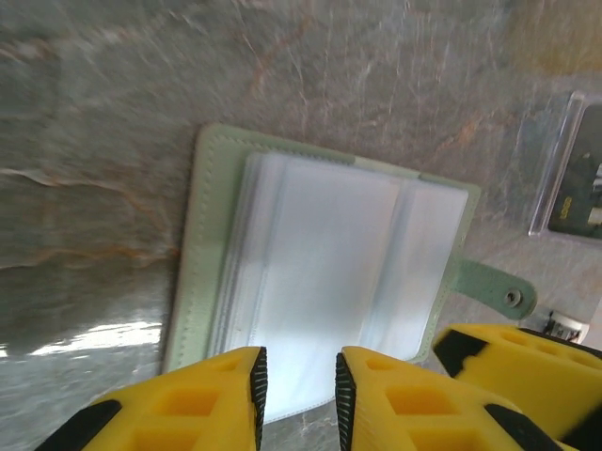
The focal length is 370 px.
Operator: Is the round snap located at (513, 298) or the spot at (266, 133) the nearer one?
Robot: It's the spot at (266, 133).
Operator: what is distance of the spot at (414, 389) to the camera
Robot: Maybe 7.0 cm.
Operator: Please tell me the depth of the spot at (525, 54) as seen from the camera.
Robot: Close to 19.8 cm.
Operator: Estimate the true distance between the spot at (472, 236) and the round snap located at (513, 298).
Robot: Around 4.4 cm, point to point.
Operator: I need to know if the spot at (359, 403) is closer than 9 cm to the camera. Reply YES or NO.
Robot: YES
